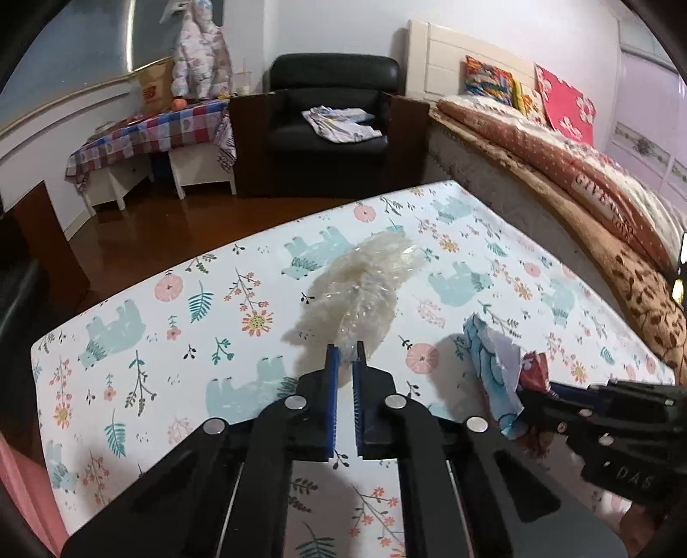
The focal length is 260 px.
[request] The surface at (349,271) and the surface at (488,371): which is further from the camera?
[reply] the surface at (349,271)
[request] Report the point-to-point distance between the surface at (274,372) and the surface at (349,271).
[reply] 7.2 centimetres
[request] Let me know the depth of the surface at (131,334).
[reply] 13.4 centimetres
